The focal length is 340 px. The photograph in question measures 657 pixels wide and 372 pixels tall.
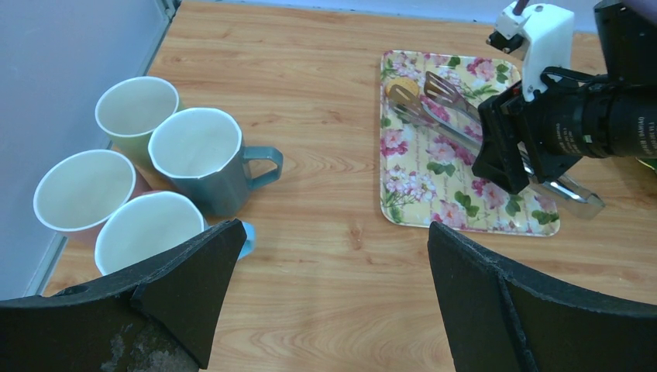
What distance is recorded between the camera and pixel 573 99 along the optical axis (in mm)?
272

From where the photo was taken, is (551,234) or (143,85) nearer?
(143,85)

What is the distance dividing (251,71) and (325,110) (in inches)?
5.33

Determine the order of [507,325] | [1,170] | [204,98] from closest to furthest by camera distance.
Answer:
[507,325], [1,170], [204,98]

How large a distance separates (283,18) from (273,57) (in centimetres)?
9.9

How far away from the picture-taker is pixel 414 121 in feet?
1.539

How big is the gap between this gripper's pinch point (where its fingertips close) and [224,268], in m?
0.048

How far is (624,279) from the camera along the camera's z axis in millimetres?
376

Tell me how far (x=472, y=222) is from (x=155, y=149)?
1.148 ft

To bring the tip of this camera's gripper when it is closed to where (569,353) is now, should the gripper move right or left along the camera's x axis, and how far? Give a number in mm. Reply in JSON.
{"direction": "right", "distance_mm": 45}

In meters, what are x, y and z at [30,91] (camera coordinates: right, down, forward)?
(-0.340, -0.109, 0.371)

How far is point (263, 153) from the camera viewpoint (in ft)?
1.043

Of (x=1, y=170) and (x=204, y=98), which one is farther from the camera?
(x=204, y=98)

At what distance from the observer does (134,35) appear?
0.529 meters

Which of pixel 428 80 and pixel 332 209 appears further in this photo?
pixel 428 80

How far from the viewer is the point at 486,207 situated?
41.0 centimetres

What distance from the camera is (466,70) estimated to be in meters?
0.524

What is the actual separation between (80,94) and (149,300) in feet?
1.603

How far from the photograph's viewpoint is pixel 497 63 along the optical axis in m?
0.528

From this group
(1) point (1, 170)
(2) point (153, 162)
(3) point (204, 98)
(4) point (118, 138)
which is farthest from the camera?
(3) point (204, 98)

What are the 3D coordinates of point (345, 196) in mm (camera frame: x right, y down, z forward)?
(14, 9, 412)

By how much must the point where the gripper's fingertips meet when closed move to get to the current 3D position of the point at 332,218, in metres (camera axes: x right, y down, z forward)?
(-0.001, 0.017, 0.247)

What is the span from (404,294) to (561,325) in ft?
1.012

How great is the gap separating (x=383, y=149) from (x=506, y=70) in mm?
257

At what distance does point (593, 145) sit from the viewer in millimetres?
262

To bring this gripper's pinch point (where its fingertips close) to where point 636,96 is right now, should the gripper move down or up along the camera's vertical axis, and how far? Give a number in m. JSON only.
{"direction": "up", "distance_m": 0.082}

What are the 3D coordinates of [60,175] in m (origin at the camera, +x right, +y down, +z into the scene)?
(-0.248, -0.013, 0.299)
